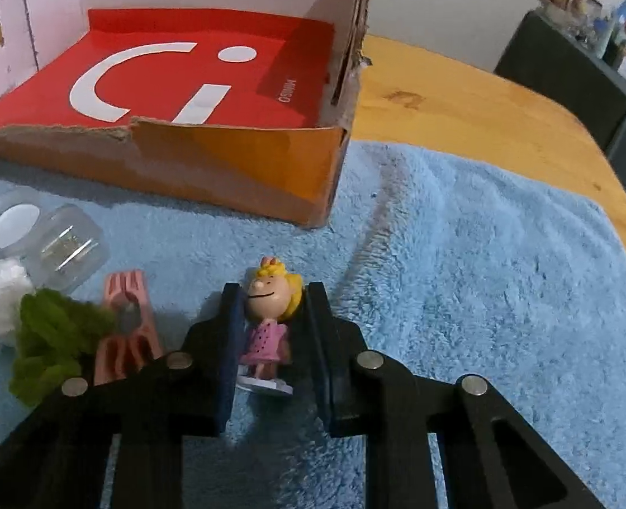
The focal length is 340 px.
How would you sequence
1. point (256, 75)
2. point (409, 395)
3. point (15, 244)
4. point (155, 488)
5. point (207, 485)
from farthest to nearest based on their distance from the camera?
point (256, 75) → point (15, 244) → point (207, 485) → point (409, 395) → point (155, 488)

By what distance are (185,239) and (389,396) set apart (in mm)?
109

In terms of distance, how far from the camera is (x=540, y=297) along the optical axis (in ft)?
0.51

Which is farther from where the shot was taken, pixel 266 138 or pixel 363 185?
pixel 363 185

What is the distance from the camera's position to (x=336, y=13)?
0.773 feet

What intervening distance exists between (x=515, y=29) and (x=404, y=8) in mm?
435

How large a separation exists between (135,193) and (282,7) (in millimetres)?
209

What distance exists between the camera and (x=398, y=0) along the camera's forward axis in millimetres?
927

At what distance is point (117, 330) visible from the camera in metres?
0.10

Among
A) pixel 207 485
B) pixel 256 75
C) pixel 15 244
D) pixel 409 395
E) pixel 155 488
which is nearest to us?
pixel 155 488

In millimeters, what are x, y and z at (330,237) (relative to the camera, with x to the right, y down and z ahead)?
(8, -8, 156)

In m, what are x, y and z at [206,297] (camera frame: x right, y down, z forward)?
(-0.041, 0.017, 0.129)

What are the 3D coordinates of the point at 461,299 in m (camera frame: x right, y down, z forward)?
(0.067, 0.022, 0.146)

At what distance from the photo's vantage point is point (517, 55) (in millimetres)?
903

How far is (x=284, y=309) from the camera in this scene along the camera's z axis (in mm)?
114

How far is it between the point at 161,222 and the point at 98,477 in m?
0.12

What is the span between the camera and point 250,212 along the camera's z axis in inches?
6.04

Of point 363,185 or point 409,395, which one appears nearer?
point 409,395

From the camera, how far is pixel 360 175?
18.2 cm

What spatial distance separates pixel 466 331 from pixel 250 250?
100 mm

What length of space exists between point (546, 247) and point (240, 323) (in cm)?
18.0

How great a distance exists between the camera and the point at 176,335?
0.12 m

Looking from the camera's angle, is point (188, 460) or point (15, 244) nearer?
point (188, 460)
